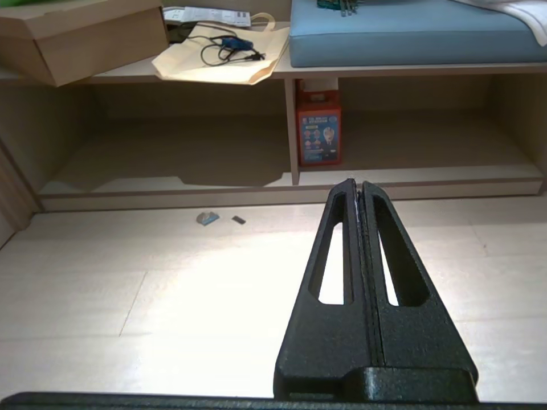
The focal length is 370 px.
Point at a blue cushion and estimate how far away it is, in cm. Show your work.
Position in the image: (400, 32)
Edges: (290, 33), (532, 33)
Size in pixels = 532 - 290 = 242 px
True size ≈ 58.8 cm
Distance = focal length · true size / size in pixels = 370 · 58.8 / 242 = 89.9 cm
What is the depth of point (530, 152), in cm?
120.8
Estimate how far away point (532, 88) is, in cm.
117.8
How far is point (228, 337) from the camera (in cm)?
83.2
